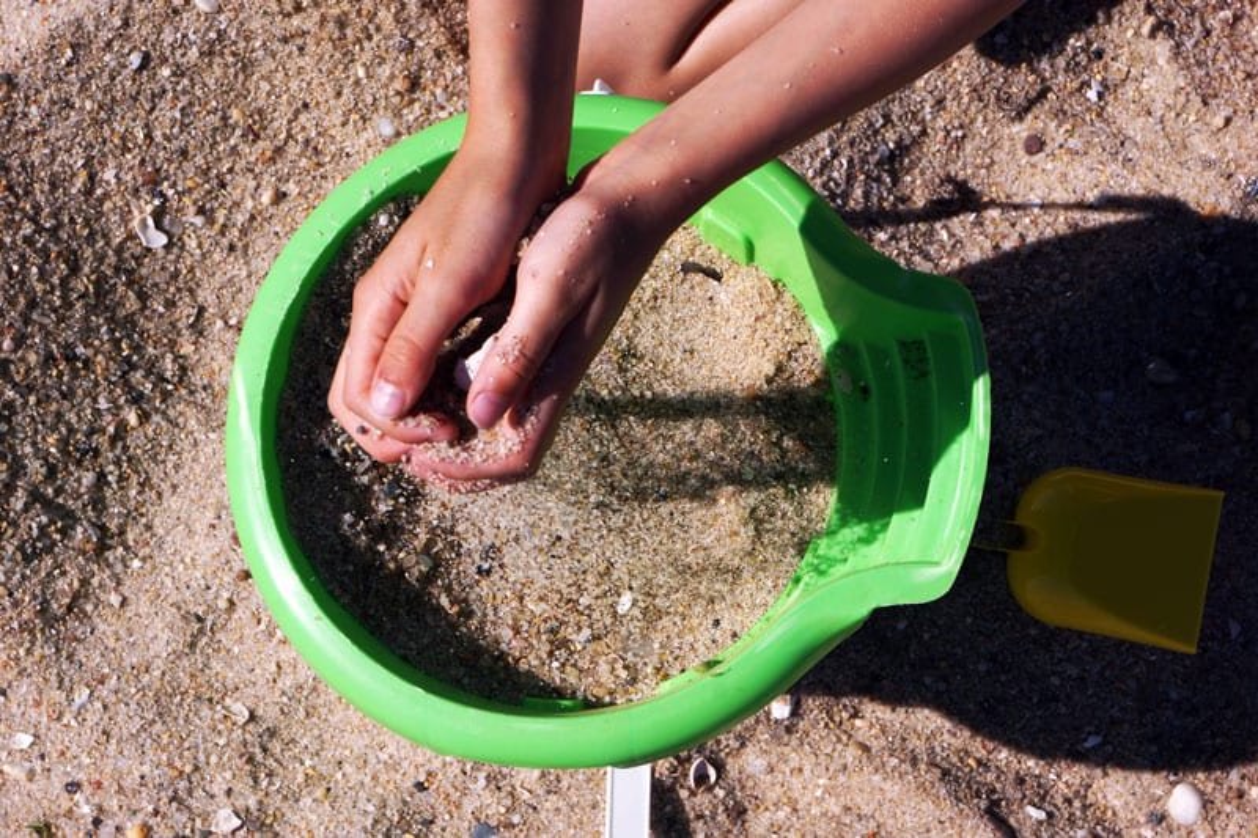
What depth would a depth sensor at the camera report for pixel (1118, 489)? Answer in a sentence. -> Pixel (1118, 489) is at a depth of 70.6 cm.
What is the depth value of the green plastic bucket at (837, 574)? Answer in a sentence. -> The green plastic bucket at (837, 574) lies at roughly 64.5 cm from the camera.
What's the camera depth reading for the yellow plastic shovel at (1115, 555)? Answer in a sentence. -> In camera coordinates, the yellow plastic shovel at (1115, 555) has a depth of 71.2 cm.
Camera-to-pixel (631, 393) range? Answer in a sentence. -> The camera depth at pixel (631, 393) is 66.9 cm.
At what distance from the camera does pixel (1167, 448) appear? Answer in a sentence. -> From the lens, pixel (1167, 448) is about 73.2 cm away.
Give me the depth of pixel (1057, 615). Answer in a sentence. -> The image puts pixel (1057, 615) at a depth of 70.8 cm.
